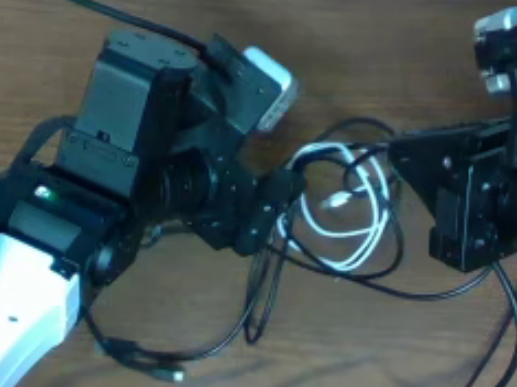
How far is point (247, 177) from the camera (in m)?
0.667
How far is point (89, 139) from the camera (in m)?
0.577
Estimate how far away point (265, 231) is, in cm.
69.5
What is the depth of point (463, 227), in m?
0.523
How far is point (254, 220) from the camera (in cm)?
69.6
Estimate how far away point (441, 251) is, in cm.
54.6
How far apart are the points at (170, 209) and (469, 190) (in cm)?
20.5
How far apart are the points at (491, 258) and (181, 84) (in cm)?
20.0
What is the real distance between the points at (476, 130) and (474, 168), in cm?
4.1
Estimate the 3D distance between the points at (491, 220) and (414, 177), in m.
0.077
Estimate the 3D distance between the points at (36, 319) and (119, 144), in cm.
12.1
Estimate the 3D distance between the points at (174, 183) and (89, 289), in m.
0.115
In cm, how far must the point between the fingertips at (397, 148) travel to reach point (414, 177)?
2.7
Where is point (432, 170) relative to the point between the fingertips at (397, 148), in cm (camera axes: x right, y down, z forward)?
1.8, 1.5, -1.5
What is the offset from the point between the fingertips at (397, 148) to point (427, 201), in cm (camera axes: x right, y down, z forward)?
1.2, 3.4, -2.9
